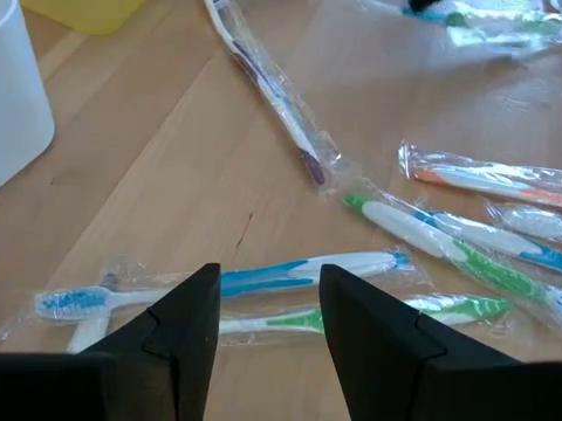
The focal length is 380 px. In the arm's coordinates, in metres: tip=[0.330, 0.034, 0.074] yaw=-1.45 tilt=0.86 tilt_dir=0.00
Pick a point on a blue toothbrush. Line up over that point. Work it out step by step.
Blue toothbrush: at (254, 277)
Spot straight below the gripper: (232, 335)
Gap right in the image ≈ 0.009 m
Gap up in the image ≈ 0.025 m
Image right, in the arm's axes = (cos(yaw), sin(yaw)) = (cos(-1.45), sin(-1.45)) = (0.121, -0.993)
Image up, in the arm's axes = (-sin(yaw), cos(yaw)) = (0.993, 0.121)
Move = gap right × image right + gap up × image up = 0.009 × (0.121, -0.993) + 0.025 × (0.993, 0.121) = (0.026, -0.006) m
Target = tip + move = (0.330, 0.034) + (0.026, -0.006) = (0.356, 0.028) m
Distance to move = √(0.026² + (-0.006)²) = 0.027 m
Lined up before the move (within 0.02 m)? 0.027 ≥ 0.02, so no
